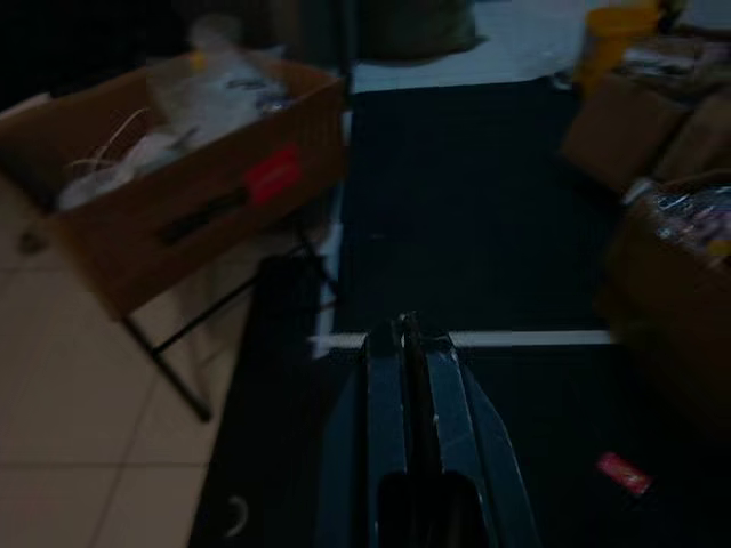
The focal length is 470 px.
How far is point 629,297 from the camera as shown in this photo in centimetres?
87.7

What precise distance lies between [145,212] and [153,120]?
32.2cm

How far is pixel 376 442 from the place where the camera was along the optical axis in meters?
0.07

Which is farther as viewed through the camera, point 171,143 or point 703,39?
point 703,39

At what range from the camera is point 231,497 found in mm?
833

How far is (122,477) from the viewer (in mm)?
871

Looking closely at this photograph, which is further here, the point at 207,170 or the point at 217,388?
the point at 217,388

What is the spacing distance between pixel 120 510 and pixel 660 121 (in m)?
1.41

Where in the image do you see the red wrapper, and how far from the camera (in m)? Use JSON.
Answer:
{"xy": [621, 472], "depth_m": 0.800}

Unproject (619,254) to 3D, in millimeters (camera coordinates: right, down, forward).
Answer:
(466, -35, 875)

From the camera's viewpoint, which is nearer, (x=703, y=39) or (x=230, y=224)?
(x=230, y=224)

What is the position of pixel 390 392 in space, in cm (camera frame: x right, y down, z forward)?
(0.3, 2.0, 7.7)

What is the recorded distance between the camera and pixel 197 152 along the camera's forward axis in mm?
585

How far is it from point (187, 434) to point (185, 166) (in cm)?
57.7

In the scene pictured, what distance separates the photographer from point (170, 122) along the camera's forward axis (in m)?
0.76

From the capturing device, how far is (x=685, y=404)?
837mm

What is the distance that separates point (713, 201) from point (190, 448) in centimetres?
101.1

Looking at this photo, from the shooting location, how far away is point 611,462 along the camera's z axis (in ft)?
2.67
